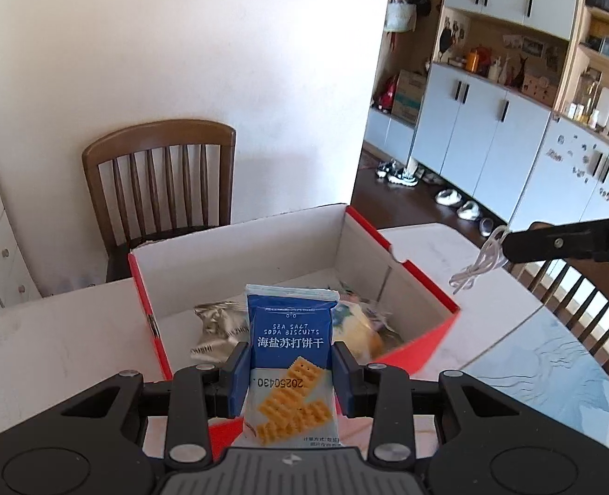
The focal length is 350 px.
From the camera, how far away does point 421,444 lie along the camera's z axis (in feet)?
1.00

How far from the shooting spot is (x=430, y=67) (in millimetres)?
2200

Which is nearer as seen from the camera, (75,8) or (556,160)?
(75,8)

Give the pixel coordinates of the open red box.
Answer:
(429, 329)

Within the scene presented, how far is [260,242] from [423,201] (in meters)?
2.31

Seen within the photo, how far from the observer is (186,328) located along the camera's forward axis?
391 millimetres

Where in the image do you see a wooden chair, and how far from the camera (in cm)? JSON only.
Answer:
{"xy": [164, 137], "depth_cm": 90.9}

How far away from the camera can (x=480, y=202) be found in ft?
7.25

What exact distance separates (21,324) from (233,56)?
88.0 cm

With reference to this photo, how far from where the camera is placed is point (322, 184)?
4.479 ft

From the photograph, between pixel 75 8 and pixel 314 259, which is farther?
pixel 75 8

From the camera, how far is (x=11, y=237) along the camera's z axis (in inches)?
30.18

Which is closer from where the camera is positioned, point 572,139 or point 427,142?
point 572,139

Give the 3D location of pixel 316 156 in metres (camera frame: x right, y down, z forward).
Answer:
(0.047, -0.338, 1.270)

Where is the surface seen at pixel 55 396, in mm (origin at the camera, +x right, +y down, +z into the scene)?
(-271, 160, 281)

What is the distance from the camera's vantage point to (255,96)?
3.317 ft

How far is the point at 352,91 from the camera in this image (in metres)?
1.16

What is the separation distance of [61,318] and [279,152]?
0.95 metres

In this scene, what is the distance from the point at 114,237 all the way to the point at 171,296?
0.73 m
